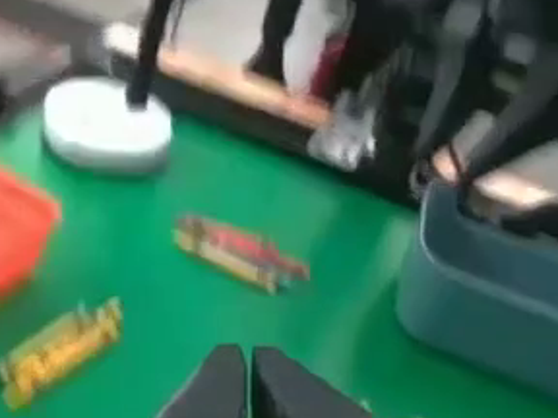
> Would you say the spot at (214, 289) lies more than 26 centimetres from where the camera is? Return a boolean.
True
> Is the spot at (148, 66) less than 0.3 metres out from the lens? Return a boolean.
False
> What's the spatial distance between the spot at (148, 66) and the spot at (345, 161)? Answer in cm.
23.1 centimetres.
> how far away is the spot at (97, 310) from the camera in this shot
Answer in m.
0.426 metres.
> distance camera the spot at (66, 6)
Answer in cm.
326.2 centimetres.
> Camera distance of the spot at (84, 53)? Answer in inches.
29.2 inches.
